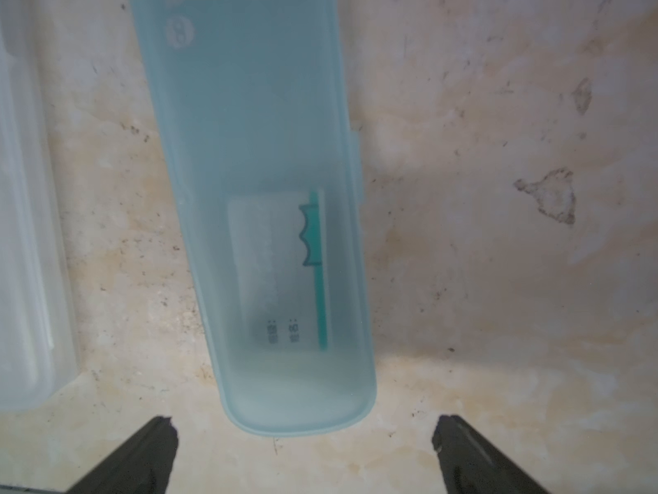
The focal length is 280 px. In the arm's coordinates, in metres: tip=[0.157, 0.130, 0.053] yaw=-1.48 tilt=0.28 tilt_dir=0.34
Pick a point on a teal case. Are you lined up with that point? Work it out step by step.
Teal case: at (243, 60)
Spot straight below the gripper: (314, 349)
Offset right in the picture ~ -0.029 m
Offset up in the picture ~ 0.118 m
Picture right, in the arm's axes = (cos(yaw), sin(yaw)) = (cos(-1.48), sin(-1.48)) = (0.091, -0.996)
Picture up, in the arm's axes = (-sin(yaw), cos(yaw)) = (0.996, 0.091)
Move = offset right * picture right + offset up * picture up = -0.029 * (0.091, -0.996) + 0.118 * (0.996, 0.091) = (0.115, 0.040) m
Target = tip + move = (0.157, 0.130) + (0.115, 0.040) = (0.272, 0.170) m
Length of the move = sqrt(0.115**2 + 0.040**2) = 0.122 m
Lined up (within 0.02 m)? 0.122 >= 0.02, so no
